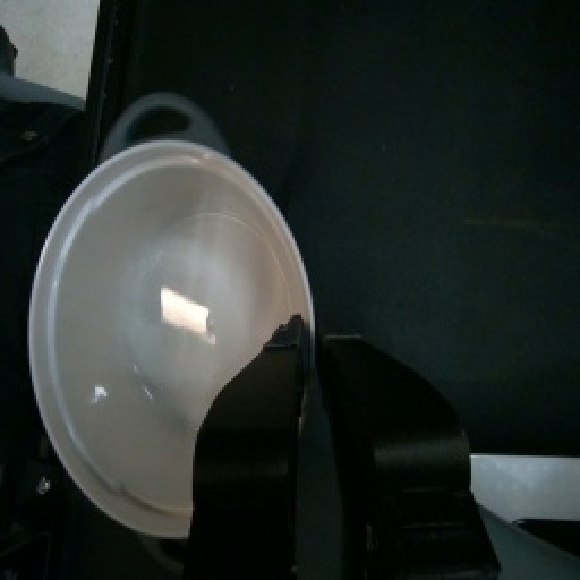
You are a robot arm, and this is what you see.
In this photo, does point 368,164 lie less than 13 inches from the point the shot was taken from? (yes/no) yes
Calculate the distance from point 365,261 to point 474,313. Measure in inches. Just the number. 2.7
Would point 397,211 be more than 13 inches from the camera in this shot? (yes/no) no
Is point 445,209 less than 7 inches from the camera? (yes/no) no
